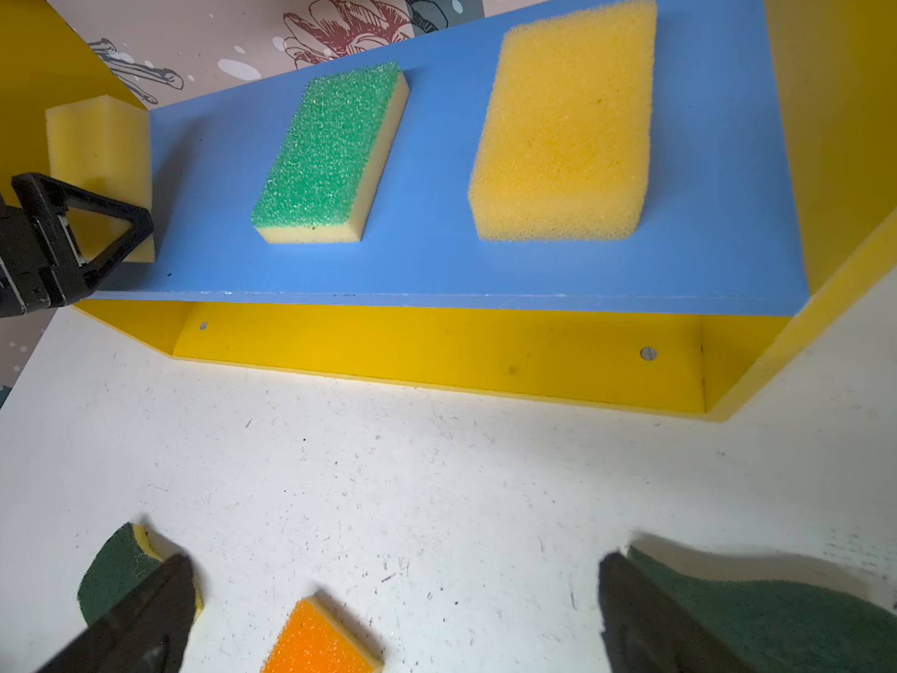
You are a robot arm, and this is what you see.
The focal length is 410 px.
> Considering only down and up in the image, which one brings the gripper closer to the coarse green-topped sponge @ (315, 200)?
(1) up (2) down
1
> How do I get the yellow sponge @ (562, 162) to the location of the orange-topped sponge @ (319, 670)? Answer in camera directions: left/right, up/down, forward/back.
(1) 11.8 cm to the left; 26.8 cm up; 9.4 cm forward (2) 11.8 cm to the right; 26.8 cm up; 9.4 cm forward (3) 11.8 cm to the left; 26.8 cm down; 9.4 cm forward (4) 11.8 cm to the right; 26.8 cm down; 9.4 cm forward
3
> Would the coarse green-topped sponge @ (315, 200) be to the left of the fingers in this picture?
(1) Yes (2) No
1
> Does 24 cm of forward motion undershoot the coarse green-topped sponge @ (315, 200), in terms of where the gripper's fingertips end up?
(1) No (2) Yes
1
